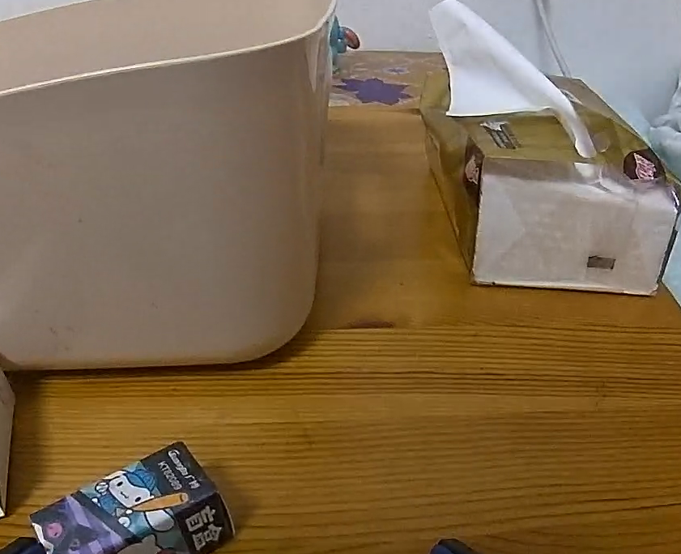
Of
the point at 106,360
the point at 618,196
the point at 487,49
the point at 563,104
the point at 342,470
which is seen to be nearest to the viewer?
the point at 342,470

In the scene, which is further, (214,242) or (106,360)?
(106,360)

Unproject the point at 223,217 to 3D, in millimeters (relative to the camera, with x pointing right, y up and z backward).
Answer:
(-33, 18, -172)

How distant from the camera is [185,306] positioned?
0.192 meters

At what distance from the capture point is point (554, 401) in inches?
8.32

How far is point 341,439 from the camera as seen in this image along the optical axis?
0.195m

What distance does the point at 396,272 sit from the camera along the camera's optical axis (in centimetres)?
27.6

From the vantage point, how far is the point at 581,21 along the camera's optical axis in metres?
0.626

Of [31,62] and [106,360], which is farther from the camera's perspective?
[31,62]

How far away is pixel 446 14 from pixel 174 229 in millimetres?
229

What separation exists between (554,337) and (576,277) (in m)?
0.038

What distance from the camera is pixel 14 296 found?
181 mm

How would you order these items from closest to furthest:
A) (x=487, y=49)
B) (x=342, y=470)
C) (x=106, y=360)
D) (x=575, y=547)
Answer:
(x=575, y=547) → (x=342, y=470) → (x=106, y=360) → (x=487, y=49)

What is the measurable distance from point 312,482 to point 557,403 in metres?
0.096

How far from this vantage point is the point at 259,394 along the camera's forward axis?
0.210 meters

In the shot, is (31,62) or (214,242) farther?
(31,62)

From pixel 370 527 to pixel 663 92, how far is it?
28.53 inches

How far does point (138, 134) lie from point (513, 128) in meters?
0.166

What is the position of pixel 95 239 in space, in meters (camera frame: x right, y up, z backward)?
(-0.072, 0.013, -0.170)

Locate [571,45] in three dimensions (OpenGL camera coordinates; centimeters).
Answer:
(27.4, 28.0, -64.1)

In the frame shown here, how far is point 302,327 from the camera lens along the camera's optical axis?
0.223m

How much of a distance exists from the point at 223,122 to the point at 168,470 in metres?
0.096

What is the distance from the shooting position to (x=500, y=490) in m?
0.179
